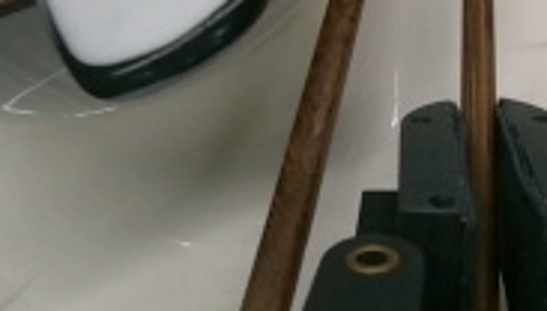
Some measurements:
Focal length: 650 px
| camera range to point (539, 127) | 8.7 cm |
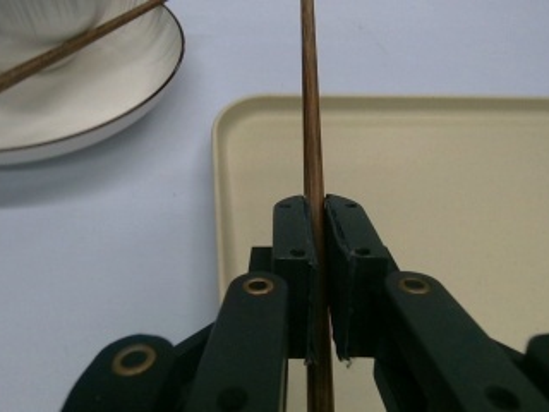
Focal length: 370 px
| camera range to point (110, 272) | 16.5 cm |
